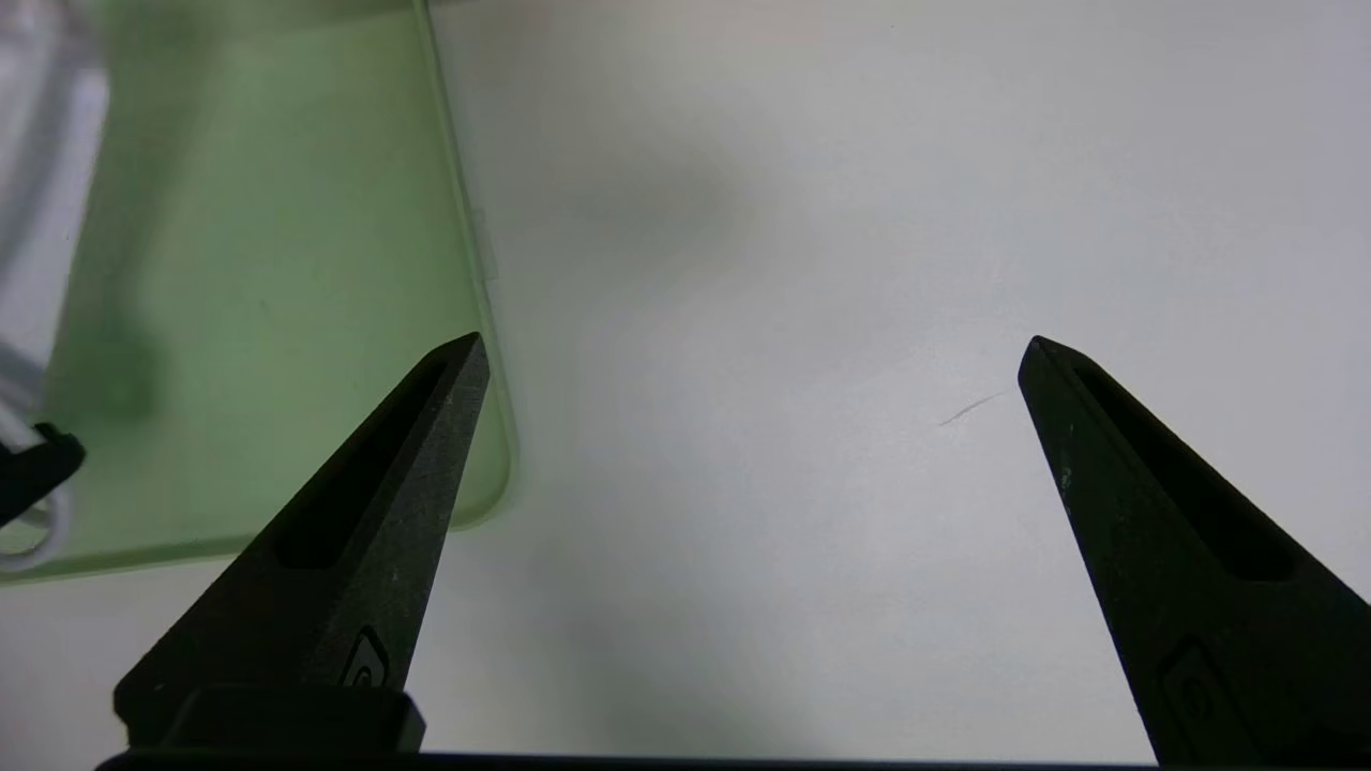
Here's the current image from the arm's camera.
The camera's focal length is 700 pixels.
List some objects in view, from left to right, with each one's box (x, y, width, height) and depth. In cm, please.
- white plastic object: [0, 0, 108, 572], 31.2 cm
- green plastic tray: [40, 0, 473, 575], 31.4 cm
- black plastic part: [115, 334, 374, 413], 6.9 cm
- black plastic part: [1019, 337, 352, 429], 6.6 cm

